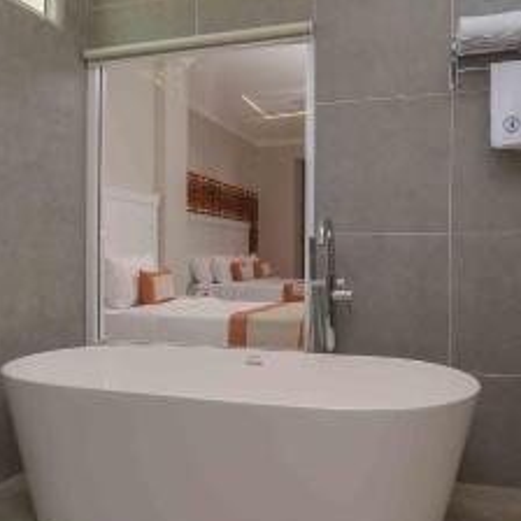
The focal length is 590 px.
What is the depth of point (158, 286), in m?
3.48
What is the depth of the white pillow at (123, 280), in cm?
333.2
